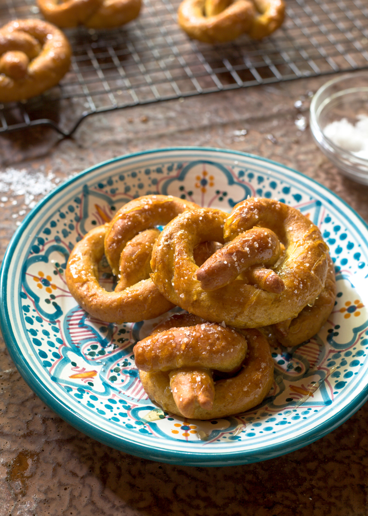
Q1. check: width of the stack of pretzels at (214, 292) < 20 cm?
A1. Yep.

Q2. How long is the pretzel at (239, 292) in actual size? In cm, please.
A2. 10.5 cm.

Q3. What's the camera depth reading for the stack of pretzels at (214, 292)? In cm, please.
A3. 35.9 cm.

